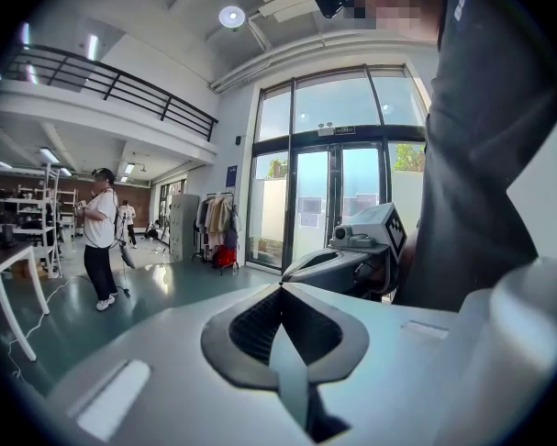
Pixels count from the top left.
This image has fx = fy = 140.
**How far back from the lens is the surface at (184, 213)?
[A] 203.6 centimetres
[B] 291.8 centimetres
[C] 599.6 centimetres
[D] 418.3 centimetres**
[B]

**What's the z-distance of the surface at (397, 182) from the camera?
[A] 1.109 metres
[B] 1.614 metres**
[B]

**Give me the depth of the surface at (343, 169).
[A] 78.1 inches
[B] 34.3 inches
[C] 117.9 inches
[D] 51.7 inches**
[A]

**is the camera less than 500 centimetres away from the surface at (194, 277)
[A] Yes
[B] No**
[A]

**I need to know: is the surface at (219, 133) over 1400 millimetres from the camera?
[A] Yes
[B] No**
[A]

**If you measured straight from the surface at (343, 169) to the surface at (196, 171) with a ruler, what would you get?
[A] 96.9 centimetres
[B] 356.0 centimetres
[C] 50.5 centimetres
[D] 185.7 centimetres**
[B]

